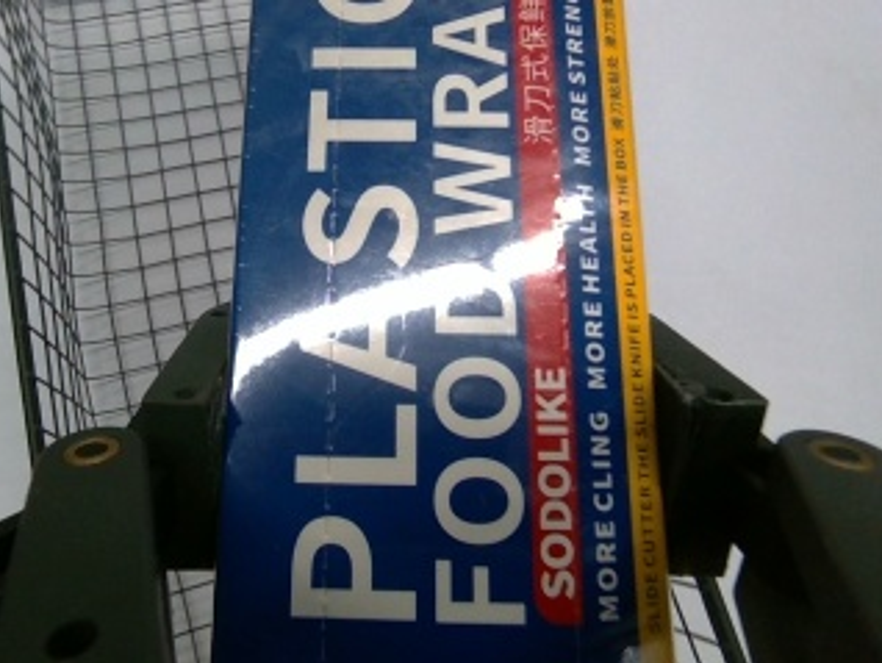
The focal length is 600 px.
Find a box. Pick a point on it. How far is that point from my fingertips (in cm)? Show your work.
Where the fingertips would meet: at (414, 343), depth: about 11.2 cm
Box: at (445, 520), depth: about 7.2 cm
Forward = object depth - fingertip depth = 7.2 - 11.2 = -4.0 cm
Right of the fingertips: about 0.0 cm
Down from the fingertips: about 2.0 cm
Straight-line distance = sqrt(forward^2 + right^2 + down^2) = sqrt((-4.0)^2 + 0.0^2 + 2.0^2) = 4.5 cm
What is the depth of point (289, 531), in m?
0.07
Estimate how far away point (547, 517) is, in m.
0.07
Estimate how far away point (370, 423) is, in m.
0.07
